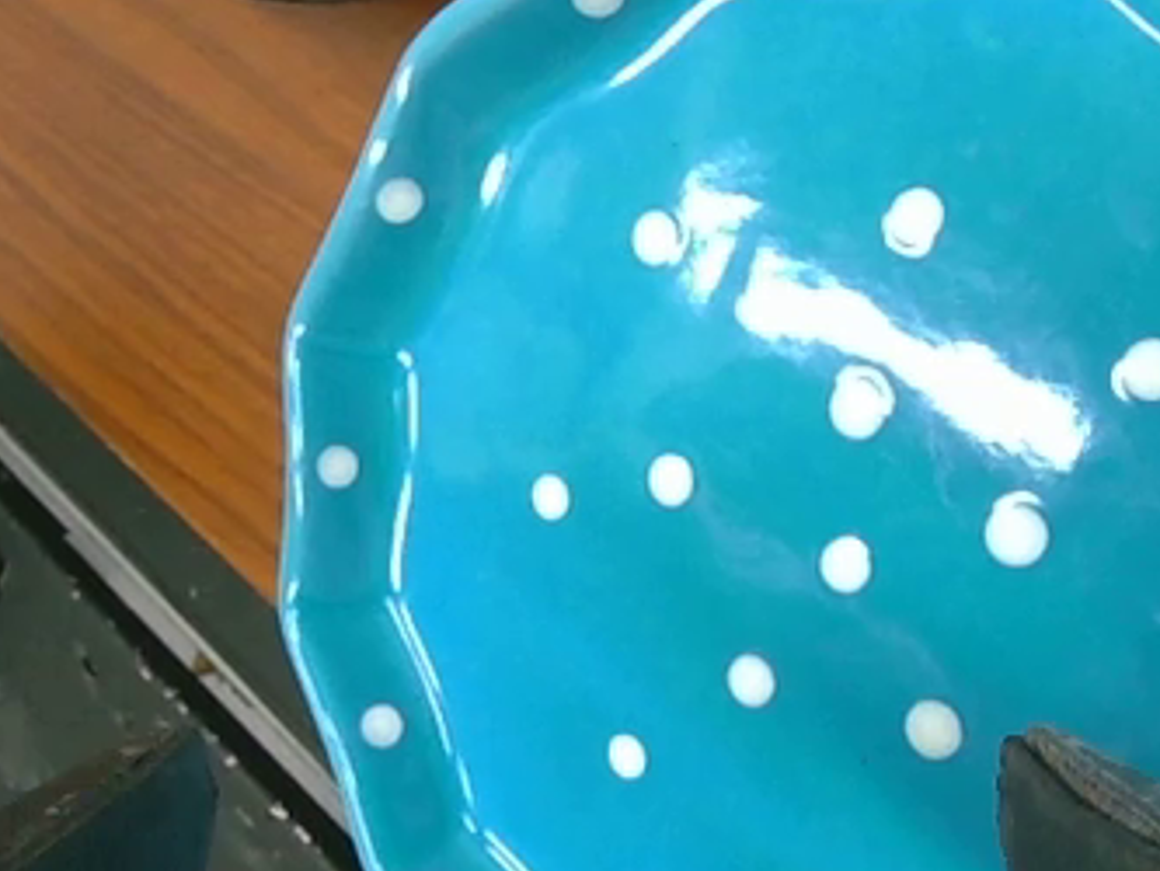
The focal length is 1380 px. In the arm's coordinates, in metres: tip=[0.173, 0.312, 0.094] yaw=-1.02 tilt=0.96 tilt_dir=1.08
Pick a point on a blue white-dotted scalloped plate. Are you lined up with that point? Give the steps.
Blue white-dotted scalloped plate: at (956, 280)
Spot straight below the gripper: (839, 682)
Offset right in the picture ≈ 0.017 m
Offset up in the picture ≈ 0.055 m
Picture right, in the arm's axes = (cos(yaw), sin(yaw)) = (cos(-1.02), sin(-1.02)) = (0.523, -0.852)
Picture up, in the arm's axes = (-sin(yaw), cos(yaw)) = (0.852, 0.523)
Move = offset right · picture right + offset up · picture up = 0.017 · (0.523, -0.852) + 0.055 · (0.852, 0.523) = (0.056, 0.014) m
Goal = tip + move = (0.173, 0.312) + (0.056, 0.014) = (0.229, 0.326) m
Length of the move = √(0.056² + 0.014²) = 0.058 m
Lined up (within 0.02 m)? 0.058 ≥ 0.02, so no
